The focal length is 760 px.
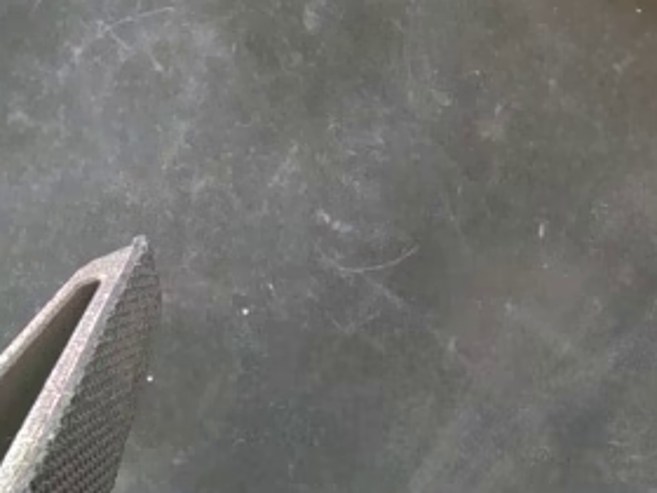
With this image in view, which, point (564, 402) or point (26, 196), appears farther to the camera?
point (26, 196)

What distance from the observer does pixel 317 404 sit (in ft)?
0.890

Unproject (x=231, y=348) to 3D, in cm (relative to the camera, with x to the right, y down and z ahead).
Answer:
(-3.5, 3.8, 28.2)

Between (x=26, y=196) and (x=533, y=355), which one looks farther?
(x=26, y=196)

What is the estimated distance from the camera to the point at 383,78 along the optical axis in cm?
27.8

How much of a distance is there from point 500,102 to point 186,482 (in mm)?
179

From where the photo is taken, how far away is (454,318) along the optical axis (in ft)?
0.858

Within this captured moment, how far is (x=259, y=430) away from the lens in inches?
10.88

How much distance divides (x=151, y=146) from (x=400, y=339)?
0.121 m

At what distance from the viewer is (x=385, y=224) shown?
0.891 ft

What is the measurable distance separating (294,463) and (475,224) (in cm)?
10.7

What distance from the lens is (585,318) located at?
0.249 m

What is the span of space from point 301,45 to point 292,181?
0.164 feet

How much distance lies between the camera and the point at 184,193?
294mm

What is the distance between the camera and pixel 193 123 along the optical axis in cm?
29.6

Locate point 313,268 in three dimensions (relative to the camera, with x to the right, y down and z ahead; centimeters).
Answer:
(-0.5, 0.8, 27.7)

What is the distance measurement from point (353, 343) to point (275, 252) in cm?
4.4

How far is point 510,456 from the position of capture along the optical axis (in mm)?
251

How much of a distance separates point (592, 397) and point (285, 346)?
109 mm

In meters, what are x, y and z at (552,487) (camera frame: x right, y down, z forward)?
(0.076, 0.081, 0.246)
